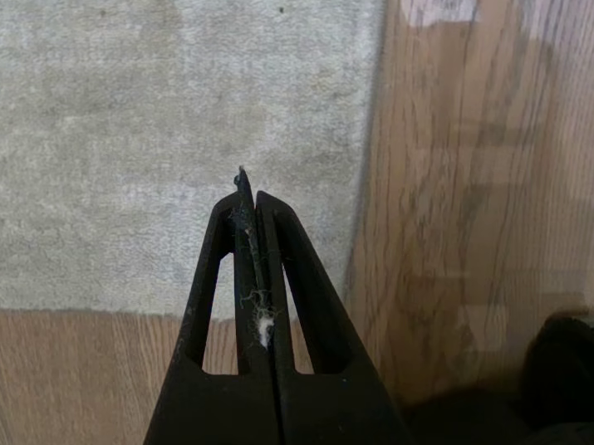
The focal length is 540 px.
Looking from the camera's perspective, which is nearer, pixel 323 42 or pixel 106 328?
pixel 323 42

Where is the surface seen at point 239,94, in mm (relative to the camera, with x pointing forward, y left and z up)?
(443, 49, 105)

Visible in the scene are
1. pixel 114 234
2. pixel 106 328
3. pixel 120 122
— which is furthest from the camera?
pixel 106 328

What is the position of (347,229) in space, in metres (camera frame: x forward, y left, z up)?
(0.501, -0.042, -0.006)

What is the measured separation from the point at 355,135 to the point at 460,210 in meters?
0.128

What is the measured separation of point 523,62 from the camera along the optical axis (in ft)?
1.561

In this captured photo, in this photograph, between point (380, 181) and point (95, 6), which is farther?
point (380, 181)

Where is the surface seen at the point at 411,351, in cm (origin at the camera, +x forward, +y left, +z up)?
(57.8, -11.4, -13.3)

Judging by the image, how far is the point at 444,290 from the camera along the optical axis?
0.554 metres

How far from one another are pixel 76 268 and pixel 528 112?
42.2cm

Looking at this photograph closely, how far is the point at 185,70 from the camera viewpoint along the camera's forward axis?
1.412 feet

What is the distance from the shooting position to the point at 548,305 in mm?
575

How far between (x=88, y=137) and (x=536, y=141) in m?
0.386

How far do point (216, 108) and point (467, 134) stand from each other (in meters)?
0.217

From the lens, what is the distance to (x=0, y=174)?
1.439 feet

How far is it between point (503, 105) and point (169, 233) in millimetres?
306

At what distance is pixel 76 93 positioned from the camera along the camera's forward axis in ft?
1.388

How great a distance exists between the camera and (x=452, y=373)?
596 mm

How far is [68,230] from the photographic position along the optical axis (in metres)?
0.467

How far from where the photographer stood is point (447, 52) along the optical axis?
465mm

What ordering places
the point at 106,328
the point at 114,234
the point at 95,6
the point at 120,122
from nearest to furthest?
the point at 95,6, the point at 120,122, the point at 114,234, the point at 106,328

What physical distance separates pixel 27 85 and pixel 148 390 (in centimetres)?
33.1

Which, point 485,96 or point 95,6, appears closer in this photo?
point 95,6
